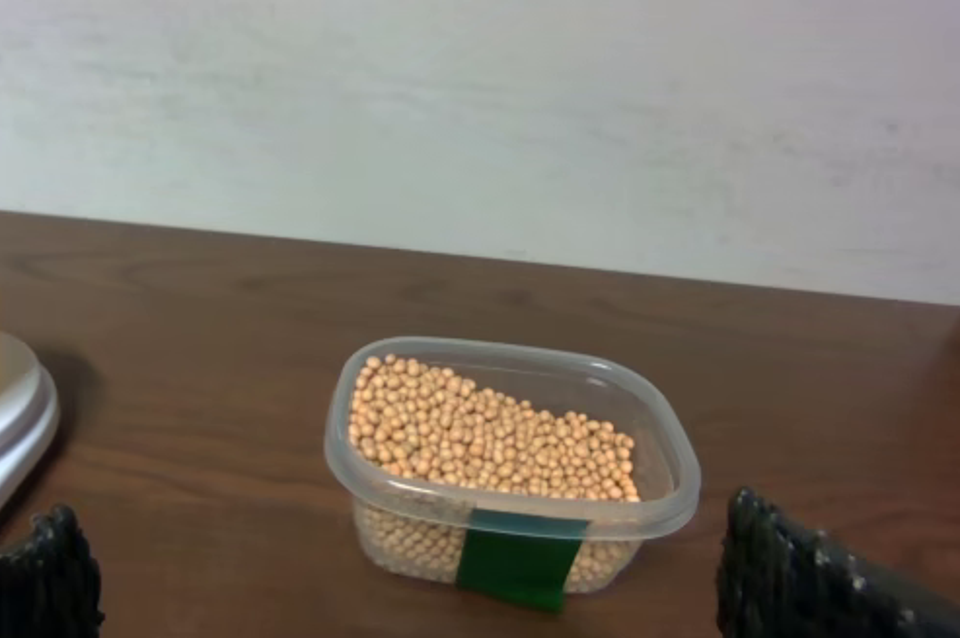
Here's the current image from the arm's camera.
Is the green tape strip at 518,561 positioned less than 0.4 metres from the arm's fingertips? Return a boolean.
true
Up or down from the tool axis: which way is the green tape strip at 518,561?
down
